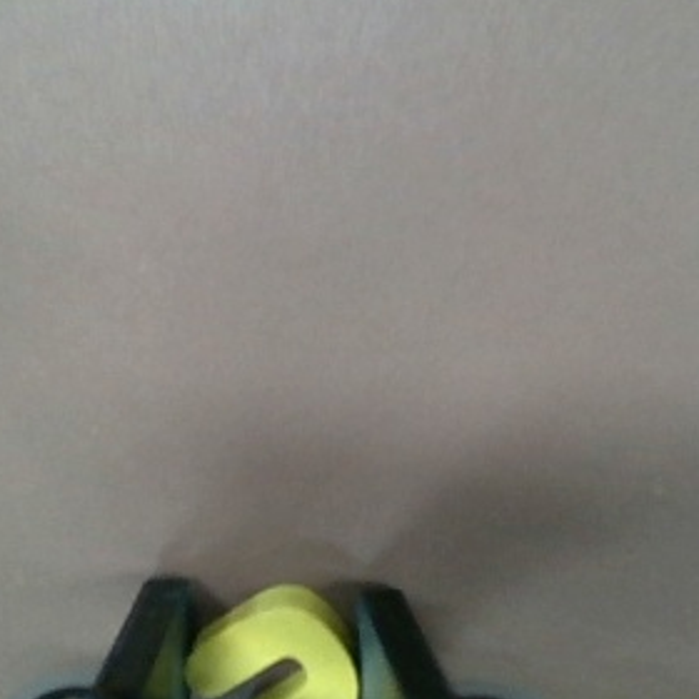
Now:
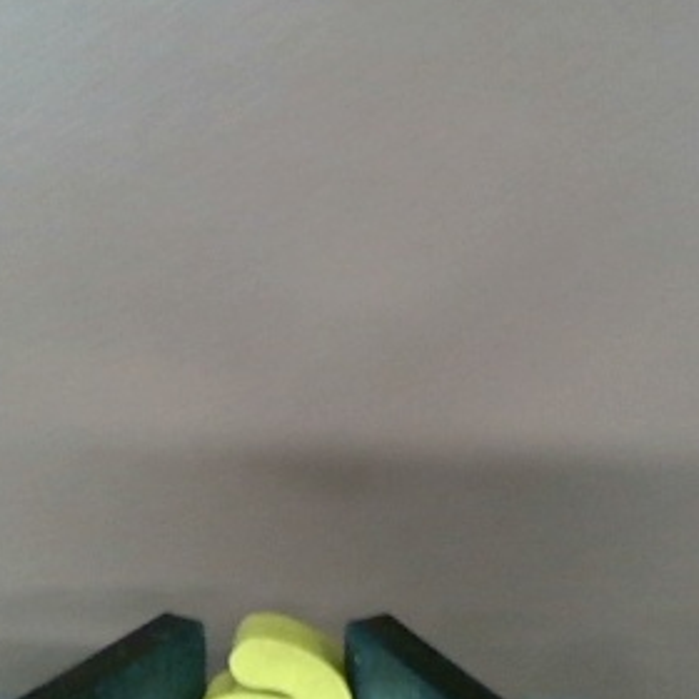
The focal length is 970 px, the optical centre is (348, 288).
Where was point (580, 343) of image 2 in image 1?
[683, 224]
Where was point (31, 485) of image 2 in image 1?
[18, 282]
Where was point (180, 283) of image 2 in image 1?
[215, 77]
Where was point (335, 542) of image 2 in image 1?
[347, 410]
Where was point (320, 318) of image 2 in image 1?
[370, 143]
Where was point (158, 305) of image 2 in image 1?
[186, 99]
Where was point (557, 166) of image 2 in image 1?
out of view
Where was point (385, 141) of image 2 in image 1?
out of view
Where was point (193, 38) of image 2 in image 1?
out of view
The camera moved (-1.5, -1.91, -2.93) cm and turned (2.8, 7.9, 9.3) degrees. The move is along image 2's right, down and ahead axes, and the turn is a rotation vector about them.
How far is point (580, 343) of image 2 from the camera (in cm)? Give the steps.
Same point in image 1: (683, 224)
Lens distortion: small
Corrected for the turn = (683, 224) rotated by (-2.8, -7.9, -9.3) degrees = (529, 232)
Disparity in y = 232 - 343 = -111 px
Pixels from centre = 232 - 288 = -56 px
Depth = (focal length * move down - pixels from centre * move ahead) / disparity = (970 * (-1.91) - (-56) * (-2.93)) / (-111) = (-1852.7 - 164.08) / (-111) = -2016.78 / (-111) = 18.2 cm
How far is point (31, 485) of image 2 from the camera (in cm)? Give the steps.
Same point in image 1: (18, 282)
Lens distortion: small
Corrected for the turn = (18, 282) rotated by (-2.8, -7.9, -9.3) degrees = (-132, 398)
Disparity in x = -132 - 31 = -163 px
Pixels from centre = -132 - 348 = -480 px
Depth = (focal length * move right - pixels from centre * move ahead) / disparity = (970 * (-1.5) - (-480) * (-2.93)) / (-163) = (-1455 - 1406.4) / (-163) = -2861.4 / (-163) = 17.6 cm
